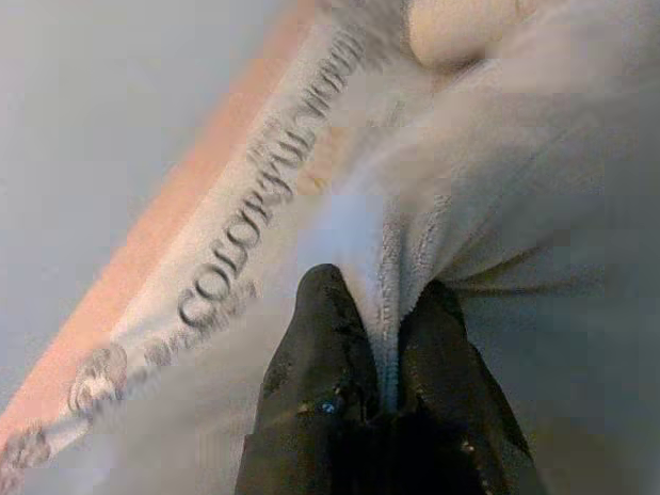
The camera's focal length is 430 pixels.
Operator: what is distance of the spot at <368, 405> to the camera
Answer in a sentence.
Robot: From the lens, the spot at <368, 405> is about 61 mm away.
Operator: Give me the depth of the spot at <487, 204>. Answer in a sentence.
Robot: In this image, the depth of the spot at <487, 204> is roughly 79 mm.
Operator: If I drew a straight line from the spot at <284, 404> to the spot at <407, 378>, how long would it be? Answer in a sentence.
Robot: The 3D distance between the spot at <284, 404> and the spot at <407, 378> comes to 18 mm.
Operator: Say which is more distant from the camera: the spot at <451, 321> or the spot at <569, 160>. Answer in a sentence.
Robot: Comparing the spot at <451, 321> with the spot at <569, 160>, the object at greater depth is the spot at <569, 160>.
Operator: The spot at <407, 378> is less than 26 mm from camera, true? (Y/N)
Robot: N
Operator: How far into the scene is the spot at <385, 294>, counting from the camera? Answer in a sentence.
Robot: The spot at <385, 294> has a depth from the camera of 69 mm.
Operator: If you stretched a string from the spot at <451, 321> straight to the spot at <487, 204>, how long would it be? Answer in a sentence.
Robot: Measured in 3D, the distance from the spot at <451, 321> to the spot at <487, 204> is 24 mm.
